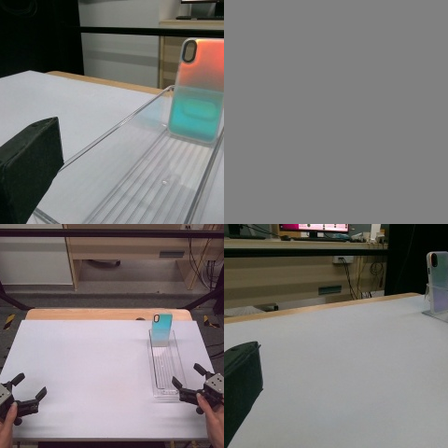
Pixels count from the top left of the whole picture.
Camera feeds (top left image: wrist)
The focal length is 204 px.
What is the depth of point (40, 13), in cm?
145.0
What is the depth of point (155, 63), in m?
1.577
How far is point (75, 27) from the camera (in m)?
1.457
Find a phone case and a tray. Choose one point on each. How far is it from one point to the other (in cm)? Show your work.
Phone case: pixel (203, 88), depth ≈ 28.8 cm
Tray: pixel (159, 182), depth ≈ 23.2 cm
Offset across the image ≈ 13.4 cm
Depth offset = 28.8 − 23.2 = 5.6 cm
Straight-line distance = √(offset across the image² + depth offset²) = √(13.4² + 5.6²) = 14.5 cm
